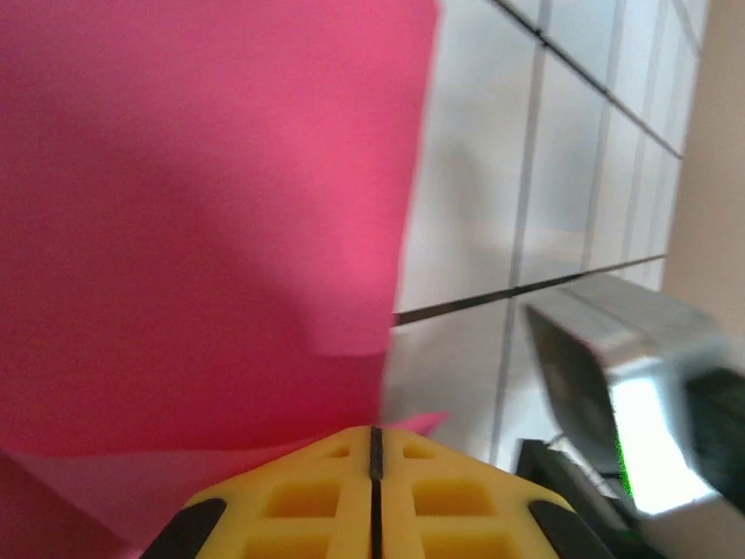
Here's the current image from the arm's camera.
<question>Which horizontal and vertical shift centers the end effector on the pink sheet located at x=211, y=156? Tell me briefly.</question>
<answer>Move 3.0 centimetres left and 5.6 centimetres up.</answer>
<question>Distance from the jaw tips to the pink sheet located at x=211, y=156 along the approach axis? Tell me briefly.</question>
<answer>About 1.5 centimetres.</answer>
